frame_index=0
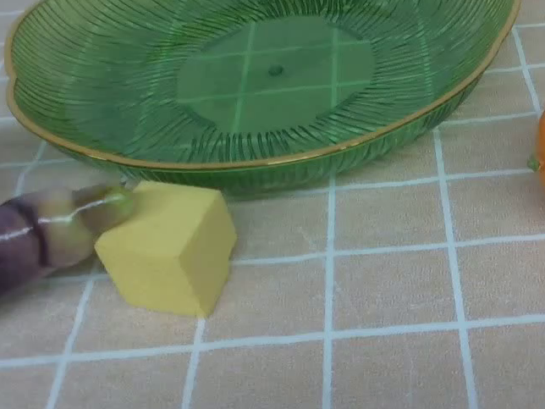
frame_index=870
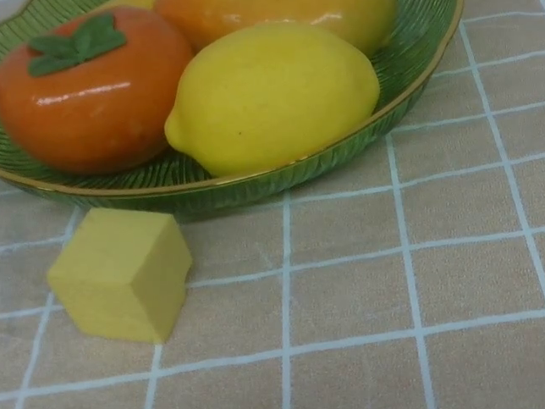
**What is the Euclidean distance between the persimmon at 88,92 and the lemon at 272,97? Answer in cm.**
8.1 cm

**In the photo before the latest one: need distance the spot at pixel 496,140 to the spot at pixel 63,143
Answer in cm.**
18.0 cm

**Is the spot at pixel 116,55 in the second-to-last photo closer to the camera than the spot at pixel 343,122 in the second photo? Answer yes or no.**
No

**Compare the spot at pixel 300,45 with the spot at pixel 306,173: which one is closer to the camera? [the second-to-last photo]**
The spot at pixel 306,173

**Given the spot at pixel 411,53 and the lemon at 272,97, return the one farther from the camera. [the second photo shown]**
The spot at pixel 411,53

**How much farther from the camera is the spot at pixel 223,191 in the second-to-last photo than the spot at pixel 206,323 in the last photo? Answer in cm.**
4.8 cm

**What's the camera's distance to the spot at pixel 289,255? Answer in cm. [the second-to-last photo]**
30.2 cm

